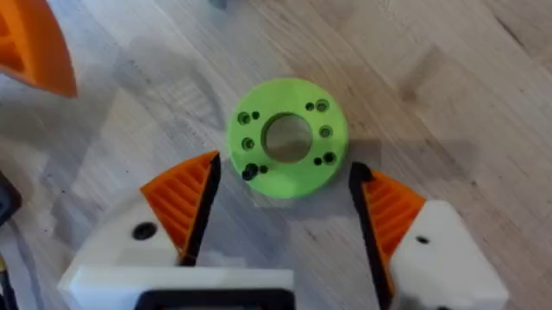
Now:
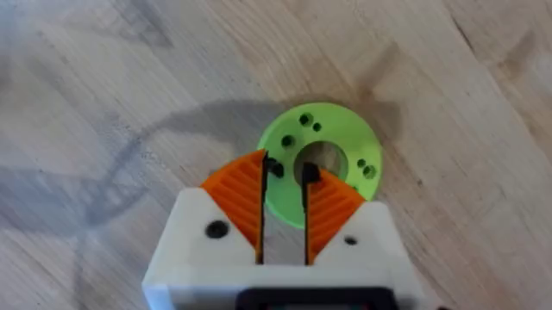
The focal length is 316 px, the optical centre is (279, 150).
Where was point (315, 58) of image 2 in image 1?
[356, 66]
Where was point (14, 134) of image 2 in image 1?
[110, 142]
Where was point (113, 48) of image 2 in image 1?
[185, 69]
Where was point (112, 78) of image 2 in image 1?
[183, 94]
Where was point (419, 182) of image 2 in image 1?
[473, 182]
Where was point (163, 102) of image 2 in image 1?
[223, 112]
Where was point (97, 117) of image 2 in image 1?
[171, 126]
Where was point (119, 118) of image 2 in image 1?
[188, 126]
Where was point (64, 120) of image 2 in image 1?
[146, 130]
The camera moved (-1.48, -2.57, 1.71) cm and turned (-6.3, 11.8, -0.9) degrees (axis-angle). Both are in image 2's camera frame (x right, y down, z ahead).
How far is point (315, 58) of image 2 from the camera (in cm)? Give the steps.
In image 1: (356, 66)
Lens distortion: small
Corrected for the turn = (356, 66) rotated by (6.3, -11.8, 0.9) degrees = (292, 31)
Shift in y = 31 − 58 = -27 px
Pixels from centre = 31 − 150 = -119 px
Depth = (focal length × move down − pixels from centre × move ahead) / shift = (316 × (-2.57) − (-119) × 1.71) / (-27) = (-812.12 − (-203.49)) / (-27) = -608.63 / (-27) = 22.5 cm
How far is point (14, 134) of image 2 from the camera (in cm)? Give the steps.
In image 1: (110, 142)
Lens distortion: small
Corrected for the turn = (110, 142) rotated by (6.3, -11.8, 0.9) degrees = (12, 99)
Shift in y = 99 − 134 = -35 px
Pixels from centre = 99 − 150 = -51 px
Depth = (focal length × move down − pixels from centre × move ahead) / shift = (316 × (-2.57) − (-51) × 1.71) / (-35) = (-812.12 − (-87.21)) / (-35) = -724.91 / (-35) = 20.7 cm
